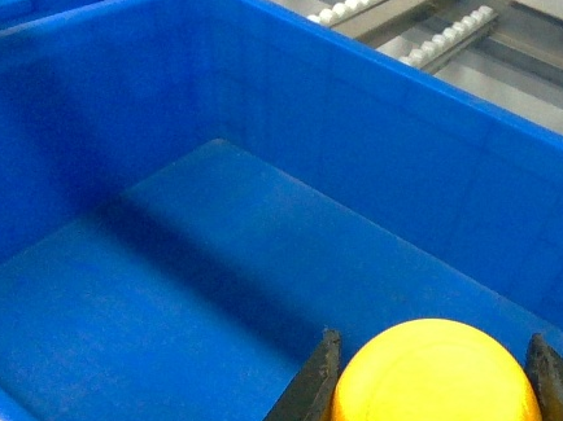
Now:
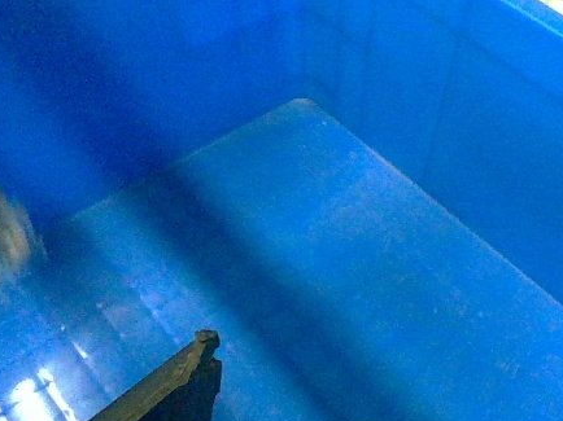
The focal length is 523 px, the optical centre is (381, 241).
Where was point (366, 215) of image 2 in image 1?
[280, 213]
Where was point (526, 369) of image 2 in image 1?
[408, 297]
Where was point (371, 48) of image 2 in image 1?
[269, 92]
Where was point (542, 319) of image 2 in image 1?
[416, 264]
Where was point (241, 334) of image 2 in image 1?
[198, 302]
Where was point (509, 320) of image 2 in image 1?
[393, 268]
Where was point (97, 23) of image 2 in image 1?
[72, 86]
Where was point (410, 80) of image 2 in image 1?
[299, 111]
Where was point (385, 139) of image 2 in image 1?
[287, 158]
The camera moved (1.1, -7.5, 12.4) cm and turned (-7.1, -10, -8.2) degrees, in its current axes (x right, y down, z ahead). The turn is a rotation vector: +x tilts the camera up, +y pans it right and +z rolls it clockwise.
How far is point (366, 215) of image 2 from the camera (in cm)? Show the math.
In image 1: (280, 213)
Lens distortion: small
Without the rotation = (280, 213) rotated by (7.1, 10, 8.2) degrees = (381, 141)
Parallax in y = 141 - 215 = -74 px
Pixels from centre = 141 - 241 = -100 px
Depth = (focal length * move down - pixels from centre * move ahead) / parallax = (523 * (-7.5) - (-100) * 12.4) / (-74) = (-3922.5 - (-1240)) / (-74) = -2682.5 / (-74) = 36.2 cm
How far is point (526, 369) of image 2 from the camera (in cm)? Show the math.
In image 1: (408, 297)
Lens distortion: small
Without the rotation = (408, 297) rotated by (7.1, 10, 8.2) degrees = (497, 243)
Parallax in y = 243 - 369 = -126 px
Pixels from centre = 243 - 241 = 2 px
Depth = (focal length * move down - pixels from centre * move ahead) / parallax = (523 * (-7.5) - 2 * 12.4) / (-126) = (-3922.5 - 24.8) / (-126) = -3947.3 / (-126) = 31.3 cm
